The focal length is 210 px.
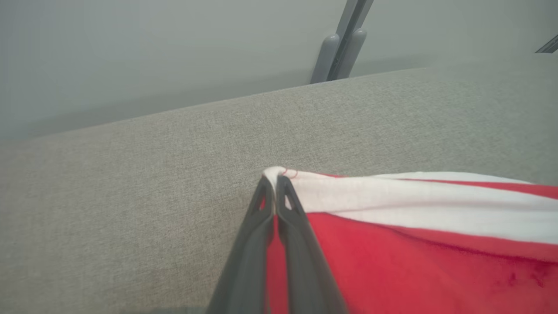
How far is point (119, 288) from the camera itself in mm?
120

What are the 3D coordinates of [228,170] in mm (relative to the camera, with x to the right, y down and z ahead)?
(-39, 4, 164)

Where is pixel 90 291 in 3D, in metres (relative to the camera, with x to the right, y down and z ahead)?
(-0.109, 0.072, 0.117)

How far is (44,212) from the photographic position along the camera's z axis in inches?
5.29

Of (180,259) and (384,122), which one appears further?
(384,122)

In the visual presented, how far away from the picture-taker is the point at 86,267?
123 mm

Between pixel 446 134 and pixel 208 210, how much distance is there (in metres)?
0.232

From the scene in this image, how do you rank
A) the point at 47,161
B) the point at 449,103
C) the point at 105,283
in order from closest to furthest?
the point at 105,283 < the point at 47,161 < the point at 449,103

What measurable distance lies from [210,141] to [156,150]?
0.137 ft

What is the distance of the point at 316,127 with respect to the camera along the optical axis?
7.63 inches

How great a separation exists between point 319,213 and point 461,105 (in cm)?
22.3

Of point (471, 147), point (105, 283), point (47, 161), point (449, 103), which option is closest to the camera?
point (105, 283)

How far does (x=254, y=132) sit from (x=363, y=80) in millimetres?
146

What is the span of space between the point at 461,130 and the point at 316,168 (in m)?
0.168

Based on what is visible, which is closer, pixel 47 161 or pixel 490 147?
pixel 47 161

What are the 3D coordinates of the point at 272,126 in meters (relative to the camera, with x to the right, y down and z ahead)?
(-0.006, -0.034, 0.190)

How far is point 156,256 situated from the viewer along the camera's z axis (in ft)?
0.426

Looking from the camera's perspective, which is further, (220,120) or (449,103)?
(449,103)

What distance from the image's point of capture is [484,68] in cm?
29.1

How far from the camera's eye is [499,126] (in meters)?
0.229

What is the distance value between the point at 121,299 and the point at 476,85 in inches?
16.22

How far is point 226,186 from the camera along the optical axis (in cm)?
15.7

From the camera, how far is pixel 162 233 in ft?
0.448
